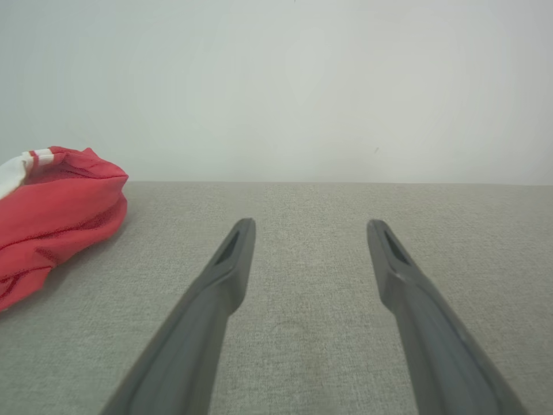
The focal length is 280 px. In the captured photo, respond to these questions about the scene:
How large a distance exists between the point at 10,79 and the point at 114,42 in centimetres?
19.7

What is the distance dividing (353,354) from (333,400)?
0.031m

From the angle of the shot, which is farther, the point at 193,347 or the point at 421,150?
the point at 421,150

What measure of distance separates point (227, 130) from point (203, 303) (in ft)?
1.642

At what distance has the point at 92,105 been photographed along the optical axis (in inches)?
20.14

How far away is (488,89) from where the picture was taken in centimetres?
50.8

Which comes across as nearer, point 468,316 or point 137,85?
point 468,316

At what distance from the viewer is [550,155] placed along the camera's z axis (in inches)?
22.39

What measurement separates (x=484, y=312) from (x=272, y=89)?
46.2cm

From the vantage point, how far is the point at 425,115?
20.94 inches

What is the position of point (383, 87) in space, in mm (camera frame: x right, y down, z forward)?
(201, -226, 508)

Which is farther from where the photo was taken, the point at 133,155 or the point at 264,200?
the point at 133,155

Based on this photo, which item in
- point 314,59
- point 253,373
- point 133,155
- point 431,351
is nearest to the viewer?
point 431,351

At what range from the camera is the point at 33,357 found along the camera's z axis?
172mm

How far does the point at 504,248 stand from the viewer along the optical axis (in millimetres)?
258

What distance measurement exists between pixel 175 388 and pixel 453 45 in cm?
63.7

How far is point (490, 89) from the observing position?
1.667 feet

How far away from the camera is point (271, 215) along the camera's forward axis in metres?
0.308

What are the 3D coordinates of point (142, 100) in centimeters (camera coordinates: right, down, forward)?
(-23.7, -19.1, 51.0)

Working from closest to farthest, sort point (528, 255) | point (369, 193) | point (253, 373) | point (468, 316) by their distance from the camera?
point (253, 373)
point (468, 316)
point (528, 255)
point (369, 193)

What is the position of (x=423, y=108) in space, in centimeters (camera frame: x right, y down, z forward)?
(29.0, -19.7, 52.6)

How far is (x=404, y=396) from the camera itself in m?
0.146

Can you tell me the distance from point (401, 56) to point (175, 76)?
1.319 ft
